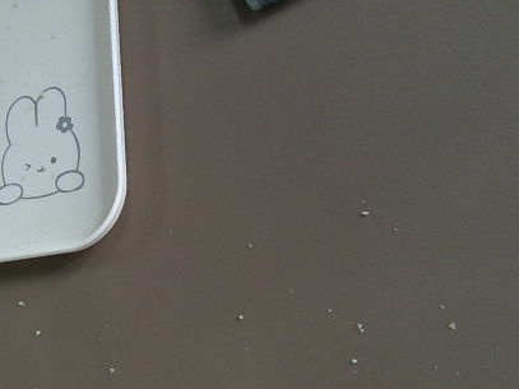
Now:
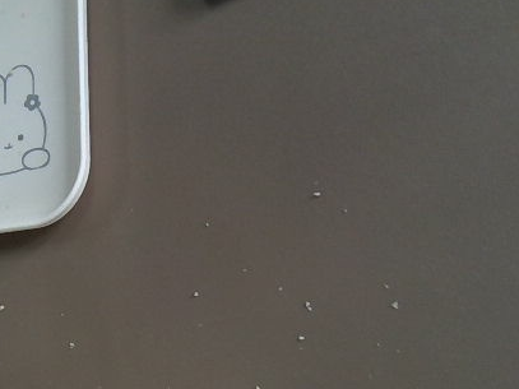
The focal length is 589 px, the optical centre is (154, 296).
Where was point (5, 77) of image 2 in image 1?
[36, 99]
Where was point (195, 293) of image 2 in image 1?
[240, 316]
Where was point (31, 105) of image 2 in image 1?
[63, 127]
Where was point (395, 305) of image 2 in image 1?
[453, 326]
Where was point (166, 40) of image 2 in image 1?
[202, 58]
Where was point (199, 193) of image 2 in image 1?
[241, 213]
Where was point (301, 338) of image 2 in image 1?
[354, 361]
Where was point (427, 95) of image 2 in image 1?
[479, 109]
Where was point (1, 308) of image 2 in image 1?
[38, 333]
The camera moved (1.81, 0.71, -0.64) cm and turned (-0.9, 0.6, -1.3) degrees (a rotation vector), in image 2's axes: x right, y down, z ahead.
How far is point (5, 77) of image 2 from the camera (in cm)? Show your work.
In image 1: (36, 99)
Lens distortion: small
With the camera's turn undone = (36, 99) rotated by (0.9, -0.6, 1.3) degrees = (34, 86)
Shift in x = 34 - 5 = 29 px
Pixels from centre = 34 - 154 = -120 px
Depth = (focal length × move right - pixels from centre × move ahead) / shift = (589 × 1.81 - (-120) × (-0.64)) / 29 = (1066.09 - 76.8) / 29 = 989.29 / 29 = 34.1 cm
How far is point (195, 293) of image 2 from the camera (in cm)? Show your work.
In image 1: (240, 316)
Lens distortion: small
With the camera's turn undone = (240, 316) rotated by (0.9, -0.6, 1.3) degrees = (233, 309)
Shift in x = 233 - 195 = 38 px
Pixels from centre = 233 - 154 = 79 px
Depth = (focal length × move right - pixels from centre × move ahead) / shift = (589 × 1.81 - 79 × (-0.64)) / 38 = (1066.09 - (-50.56)) / 38 = 1116.65 / 38 = 29.4 cm
